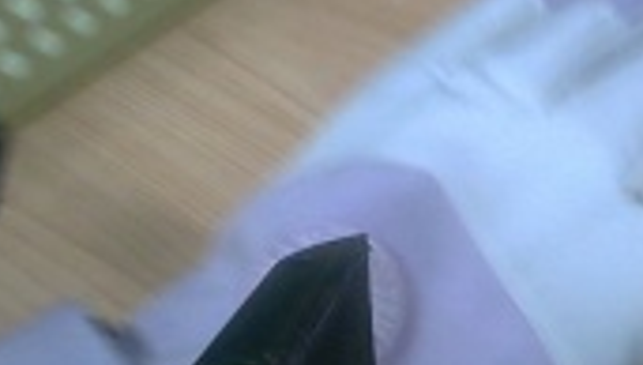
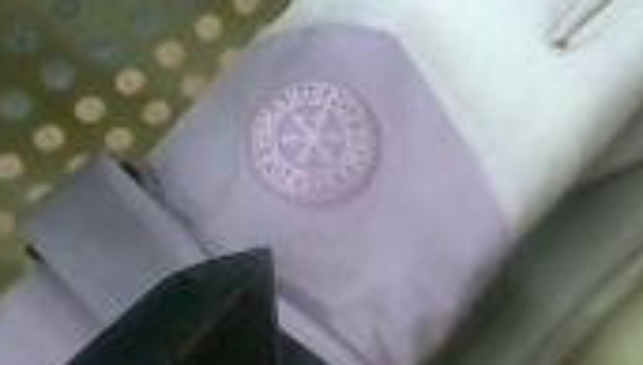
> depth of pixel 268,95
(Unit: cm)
20.2
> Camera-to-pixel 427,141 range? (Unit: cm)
18.8
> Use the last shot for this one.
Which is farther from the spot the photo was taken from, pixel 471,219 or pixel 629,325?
pixel 629,325
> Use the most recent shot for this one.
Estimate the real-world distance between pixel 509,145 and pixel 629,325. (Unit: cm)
7.0
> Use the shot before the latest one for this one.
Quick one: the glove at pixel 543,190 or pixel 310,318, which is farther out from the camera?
glove at pixel 543,190
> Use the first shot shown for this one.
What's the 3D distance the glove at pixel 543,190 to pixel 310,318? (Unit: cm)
9.1
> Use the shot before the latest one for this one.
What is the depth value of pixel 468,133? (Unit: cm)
17.2
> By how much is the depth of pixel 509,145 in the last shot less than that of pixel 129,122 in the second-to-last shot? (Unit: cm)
15.0
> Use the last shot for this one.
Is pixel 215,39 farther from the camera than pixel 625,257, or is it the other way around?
pixel 215,39
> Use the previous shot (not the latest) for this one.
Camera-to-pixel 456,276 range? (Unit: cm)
15.3
